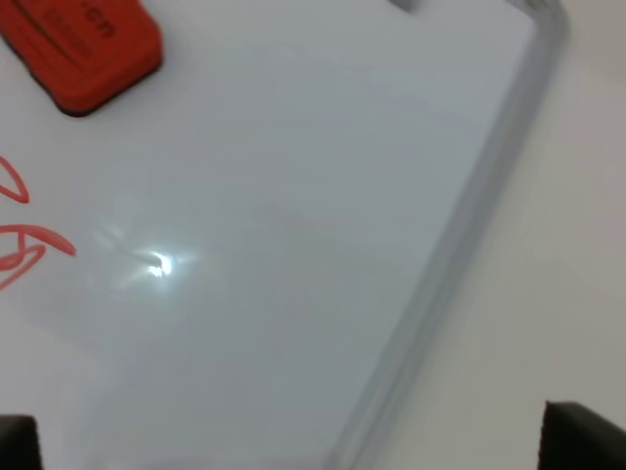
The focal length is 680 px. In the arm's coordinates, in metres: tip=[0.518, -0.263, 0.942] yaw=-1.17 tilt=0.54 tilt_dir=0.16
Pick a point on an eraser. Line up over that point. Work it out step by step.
Eraser: pixel (87, 49)
Spot straight below the gripper: (198, 388)
Gap right in the picture: about -0.054 m
Gap up in the picture: about 0.153 m
Picture right, in the arm's axes = (cos(yaw), sin(yaw)) = (cos(-1.17), sin(-1.17)) = (0.390, -0.921)
Picture up, in the arm's axes = (-sin(yaw), cos(yaw)) = (0.921, 0.390)
Move = gap right * picture right + gap up * picture up = -0.054 * (0.390, -0.921) + 0.153 * (0.921, 0.390) = (0.120, 0.109) m
Target = tip + move = (0.518, -0.263) + (0.120, 0.109) = (0.638, -0.154) m
Length of the move = sqrt(0.120^2 + 0.109^2) = 0.162 m
Lined up before moving (within 0.02 m)? 0.162 >= 0.02, so no
